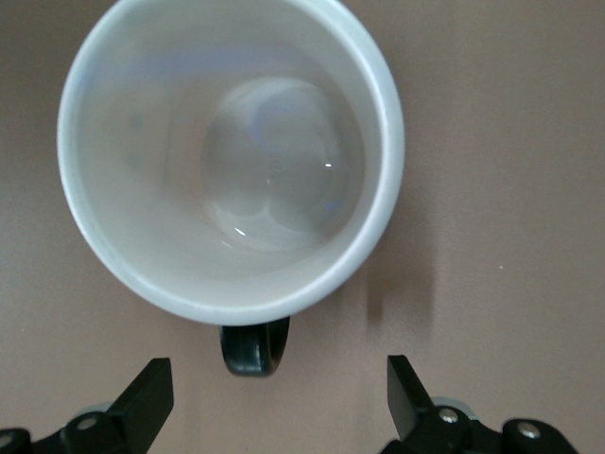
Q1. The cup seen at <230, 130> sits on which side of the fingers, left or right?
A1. left

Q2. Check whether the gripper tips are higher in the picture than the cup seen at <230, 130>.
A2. no

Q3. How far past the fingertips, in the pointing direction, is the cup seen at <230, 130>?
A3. around 3.1 cm

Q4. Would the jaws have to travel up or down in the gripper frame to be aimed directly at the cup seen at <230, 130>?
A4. up

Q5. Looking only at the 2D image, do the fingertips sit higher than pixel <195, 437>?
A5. yes

